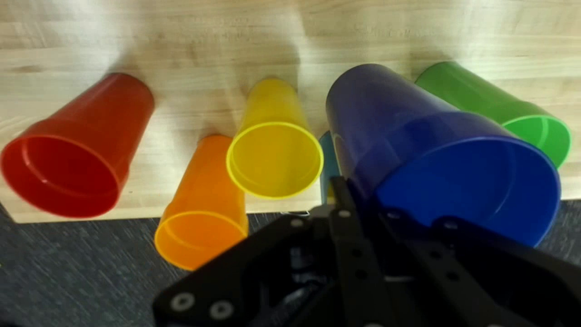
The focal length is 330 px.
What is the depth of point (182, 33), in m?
0.348
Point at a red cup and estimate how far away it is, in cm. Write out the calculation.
Pixel: (86, 145)
Edge pixels: (60, 109), (118, 198)
Size in pixels = sqrt((118 - 60)^2 + (198 - 109)^2) = 106 px
Physical size: about 9.2 cm
Distance from the camera = focal length * physical size / size in pixels = 330 * 9.2 / 106 = 28.6 cm
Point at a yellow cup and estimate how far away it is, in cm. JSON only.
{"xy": [272, 155], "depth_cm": 35.9}
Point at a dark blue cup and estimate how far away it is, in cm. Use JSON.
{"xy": [386, 106], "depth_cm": 17.3}
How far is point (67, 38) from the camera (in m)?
0.346
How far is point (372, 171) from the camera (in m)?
0.143
